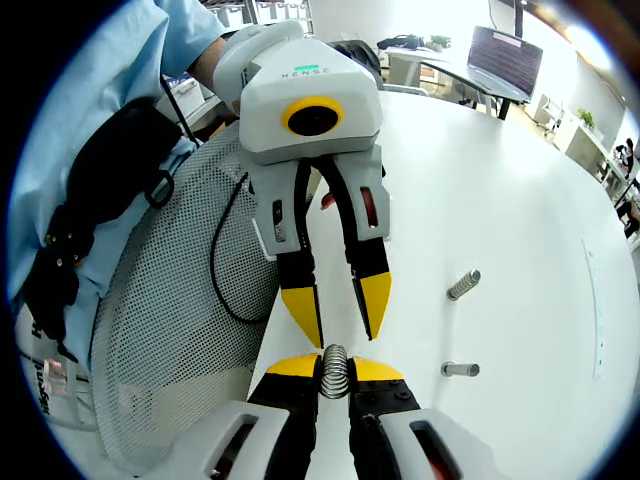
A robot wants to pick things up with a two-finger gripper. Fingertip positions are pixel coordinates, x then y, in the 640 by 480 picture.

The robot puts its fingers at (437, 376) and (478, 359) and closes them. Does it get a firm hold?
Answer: Yes

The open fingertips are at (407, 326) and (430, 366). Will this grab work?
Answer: No

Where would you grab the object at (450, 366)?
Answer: [[449, 351], [468, 386]]

